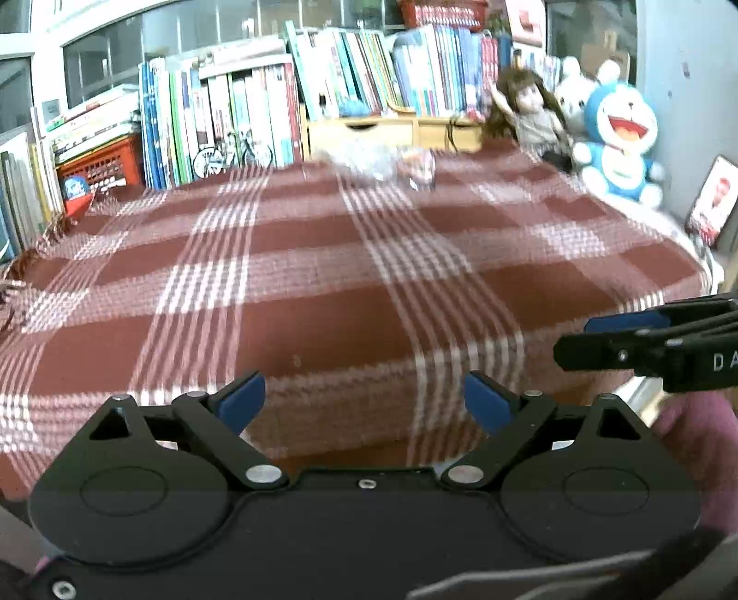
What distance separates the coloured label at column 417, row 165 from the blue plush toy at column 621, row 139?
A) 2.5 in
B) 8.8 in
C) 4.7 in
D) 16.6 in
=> D
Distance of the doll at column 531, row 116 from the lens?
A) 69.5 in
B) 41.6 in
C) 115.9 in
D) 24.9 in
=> D
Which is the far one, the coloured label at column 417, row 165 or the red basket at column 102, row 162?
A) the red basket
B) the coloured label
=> A
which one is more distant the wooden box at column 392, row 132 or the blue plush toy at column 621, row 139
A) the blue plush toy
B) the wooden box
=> B
